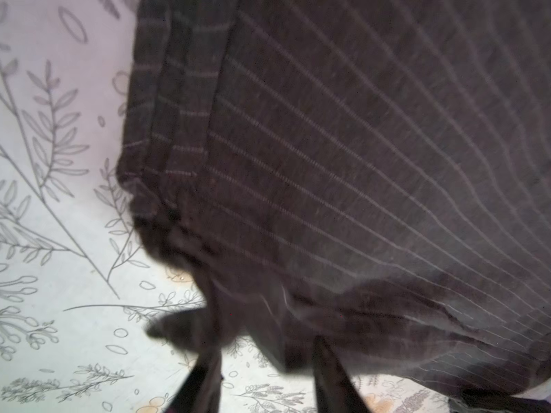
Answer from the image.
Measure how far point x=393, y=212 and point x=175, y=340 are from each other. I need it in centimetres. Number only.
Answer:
13.1
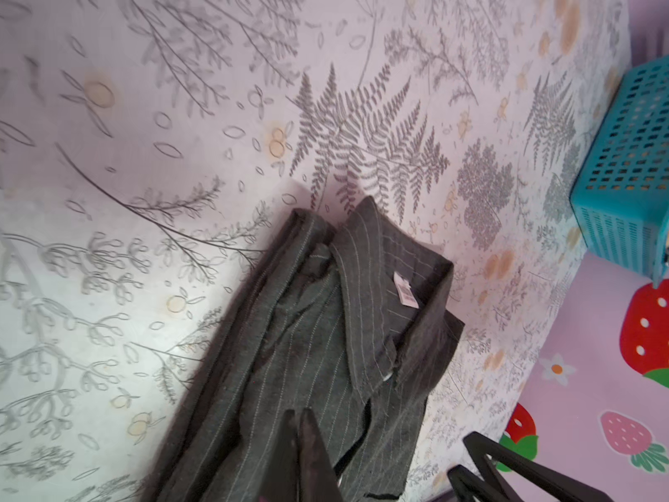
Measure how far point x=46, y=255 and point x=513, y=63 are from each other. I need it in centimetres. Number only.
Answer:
36.2
